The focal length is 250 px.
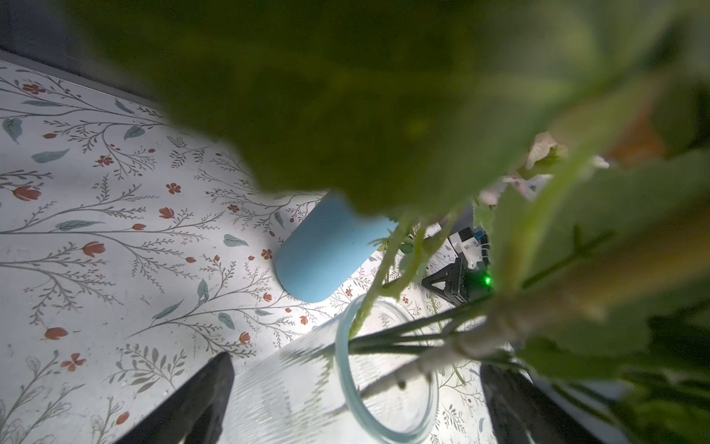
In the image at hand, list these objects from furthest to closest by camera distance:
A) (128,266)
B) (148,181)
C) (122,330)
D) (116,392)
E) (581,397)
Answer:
1. (148,181)
2. (128,266)
3. (122,330)
4. (116,392)
5. (581,397)

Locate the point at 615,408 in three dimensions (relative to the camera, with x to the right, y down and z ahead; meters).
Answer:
(0.065, 0.043, 0.062)

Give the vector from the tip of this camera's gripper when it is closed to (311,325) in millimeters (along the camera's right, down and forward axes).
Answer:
(-58, 79, 240)

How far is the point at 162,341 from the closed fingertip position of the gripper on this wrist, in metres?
0.234

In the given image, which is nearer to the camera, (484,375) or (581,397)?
(581,397)

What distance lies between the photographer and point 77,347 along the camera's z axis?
0.652ft

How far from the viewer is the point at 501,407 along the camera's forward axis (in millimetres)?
81

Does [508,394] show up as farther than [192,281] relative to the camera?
No

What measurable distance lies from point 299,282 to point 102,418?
0.189 meters

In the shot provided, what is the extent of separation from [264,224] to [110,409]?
0.238 metres

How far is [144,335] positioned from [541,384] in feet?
0.972

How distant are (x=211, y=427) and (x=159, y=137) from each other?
1.318 ft

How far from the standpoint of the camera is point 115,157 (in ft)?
0.992

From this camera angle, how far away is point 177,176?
1.109 feet

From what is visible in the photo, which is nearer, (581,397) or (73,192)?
(581,397)

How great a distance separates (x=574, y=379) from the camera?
0.064 m

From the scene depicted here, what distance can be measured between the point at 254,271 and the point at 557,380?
12.70 inches

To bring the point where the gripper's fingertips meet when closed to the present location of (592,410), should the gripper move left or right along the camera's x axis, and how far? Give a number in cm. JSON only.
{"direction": "right", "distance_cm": 6.8}

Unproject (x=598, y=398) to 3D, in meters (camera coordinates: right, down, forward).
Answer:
(0.063, 0.043, 0.065)

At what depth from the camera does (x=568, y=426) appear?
0.060 metres

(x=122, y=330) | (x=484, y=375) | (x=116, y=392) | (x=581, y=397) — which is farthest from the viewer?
(x=122, y=330)

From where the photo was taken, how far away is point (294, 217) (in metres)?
0.431

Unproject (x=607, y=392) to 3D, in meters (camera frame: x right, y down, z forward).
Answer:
(0.064, 0.040, 0.063)

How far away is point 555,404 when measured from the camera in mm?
66

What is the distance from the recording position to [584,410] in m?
0.073

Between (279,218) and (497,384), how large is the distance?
14.73 inches

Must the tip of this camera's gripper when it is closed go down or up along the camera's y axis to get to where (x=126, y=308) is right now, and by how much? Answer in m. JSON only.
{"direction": "down", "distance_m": 0.024}
